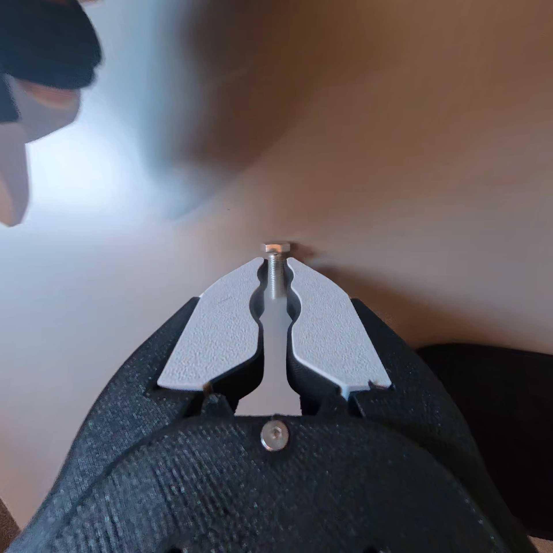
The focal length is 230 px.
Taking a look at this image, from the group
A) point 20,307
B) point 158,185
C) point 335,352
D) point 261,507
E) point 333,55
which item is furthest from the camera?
point 20,307

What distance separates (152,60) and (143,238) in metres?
0.11

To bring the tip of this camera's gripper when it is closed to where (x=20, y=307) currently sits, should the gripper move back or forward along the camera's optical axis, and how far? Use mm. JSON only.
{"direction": "forward", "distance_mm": 54}

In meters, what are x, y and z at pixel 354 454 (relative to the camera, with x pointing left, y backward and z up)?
(-0.016, -0.047, -0.036)

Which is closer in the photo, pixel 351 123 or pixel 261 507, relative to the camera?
pixel 261 507

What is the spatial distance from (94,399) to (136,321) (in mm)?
92

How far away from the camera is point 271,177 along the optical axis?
0.498ft

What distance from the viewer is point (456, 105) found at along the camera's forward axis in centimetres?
13.1

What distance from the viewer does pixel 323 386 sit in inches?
2.62

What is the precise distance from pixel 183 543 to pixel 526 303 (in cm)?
20.6

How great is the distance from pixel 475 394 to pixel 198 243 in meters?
0.20

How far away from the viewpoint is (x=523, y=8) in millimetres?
119

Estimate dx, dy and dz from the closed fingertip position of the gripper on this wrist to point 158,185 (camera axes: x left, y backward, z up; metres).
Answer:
(0.082, -0.018, 0.055)

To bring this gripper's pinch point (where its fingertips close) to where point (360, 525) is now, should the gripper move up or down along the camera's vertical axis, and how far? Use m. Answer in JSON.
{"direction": "down", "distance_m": 0.050}

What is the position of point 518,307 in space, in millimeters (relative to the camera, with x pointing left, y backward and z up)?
(-155, -148, -20)

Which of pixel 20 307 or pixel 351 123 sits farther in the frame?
pixel 20 307

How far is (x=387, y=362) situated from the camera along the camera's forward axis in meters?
0.07

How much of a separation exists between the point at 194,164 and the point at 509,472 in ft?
0.95

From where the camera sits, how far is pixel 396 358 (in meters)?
0.07

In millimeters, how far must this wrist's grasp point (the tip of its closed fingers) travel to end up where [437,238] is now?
103

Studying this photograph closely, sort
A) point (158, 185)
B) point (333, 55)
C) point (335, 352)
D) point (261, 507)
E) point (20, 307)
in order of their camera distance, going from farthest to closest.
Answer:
point (20, 307)
point (158, 185)
point (333, 55)
point (335, 352)
point (261, 507)

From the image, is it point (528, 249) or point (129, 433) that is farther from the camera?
point (528, 249)

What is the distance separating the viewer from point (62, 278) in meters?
0.19

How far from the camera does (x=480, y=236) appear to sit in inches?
5.62

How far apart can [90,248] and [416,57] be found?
0.814ft

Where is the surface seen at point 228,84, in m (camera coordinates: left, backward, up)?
(0.030, -0.144, 0.119)

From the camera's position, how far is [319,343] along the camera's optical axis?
0.08m
